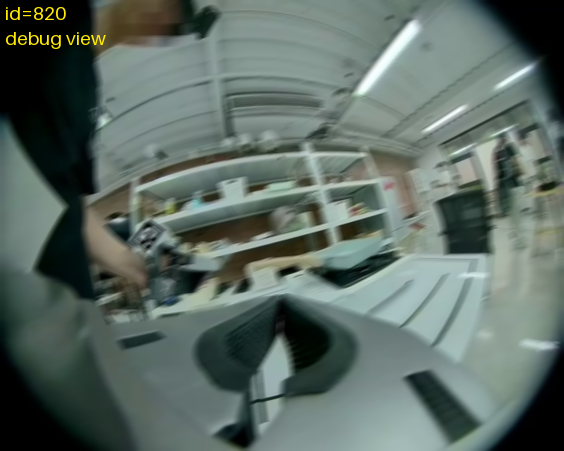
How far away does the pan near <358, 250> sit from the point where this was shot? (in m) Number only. 0.29
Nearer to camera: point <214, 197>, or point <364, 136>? point <214, 197>
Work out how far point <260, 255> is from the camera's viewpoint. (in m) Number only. 1.79
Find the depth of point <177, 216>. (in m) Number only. 1.03
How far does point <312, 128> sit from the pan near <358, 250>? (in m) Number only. 2.27
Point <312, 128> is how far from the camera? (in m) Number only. 1.81
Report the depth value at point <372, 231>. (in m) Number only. 1.92
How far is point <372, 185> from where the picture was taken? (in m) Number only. 1.75
